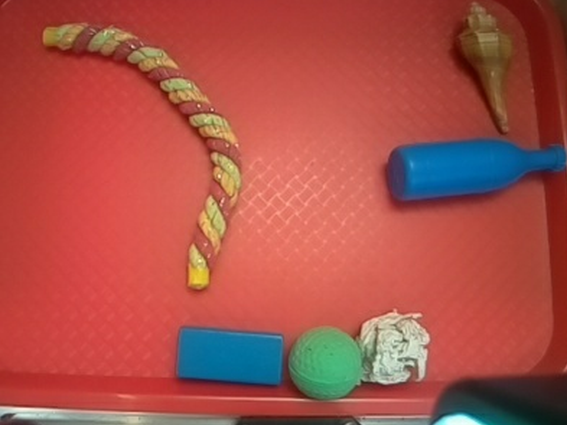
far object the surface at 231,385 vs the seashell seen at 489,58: the seashell seen at 489,58
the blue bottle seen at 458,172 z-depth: 29.4 centimeters
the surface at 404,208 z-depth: 31.2 centimeters
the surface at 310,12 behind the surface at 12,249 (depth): 5.0 centimeters
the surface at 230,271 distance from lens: 29.4 centimeters
